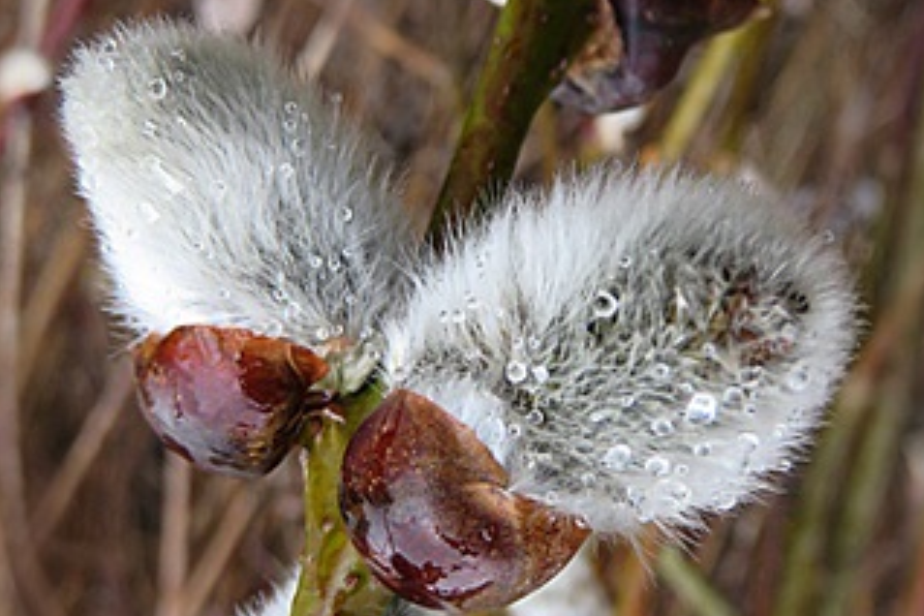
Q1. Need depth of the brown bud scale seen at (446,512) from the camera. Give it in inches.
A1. The brown bud scale seen at (446,512) sits about 3 in away.

